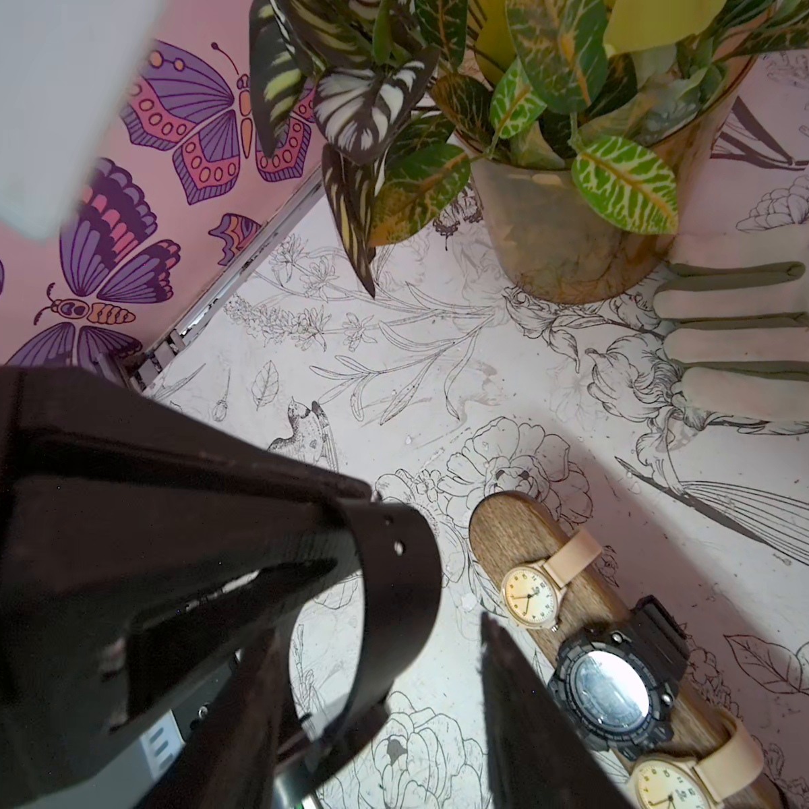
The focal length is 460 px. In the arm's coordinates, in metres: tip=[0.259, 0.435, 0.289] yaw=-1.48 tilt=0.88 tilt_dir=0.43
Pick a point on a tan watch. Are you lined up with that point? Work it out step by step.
Tan watch: at (532, 592)
Going straight down, the gripper lands at: (382, 656)
Gap right in the image ≈ 0.016 m
Gap up in the image ≈ 0.008 m
Image right, in the arm's axes = (cos(yaw), sin(yaw)) = (cos(-1.48), sin(-1.48)) = (0.091, -0.996)
Image up, in the arm's axes = (-sin(yaw), cos(yaw)) = (0.996, 0.091)
Move = gap right × image right + gap up × image up = 0.016 × (0.091, -0.996) + 0.008 × (0.996, 0.091) = (0.009, -0.015) m
Goal = tip + move = (0.259, 0.435) + (0.009, -0.015) = (0.268, 0.420) m
Distance to move = √(0.009² + (-0.015)²) = 0.017 m
Lined up (within 0.02 m)? 0.017 < 0.02, so yes
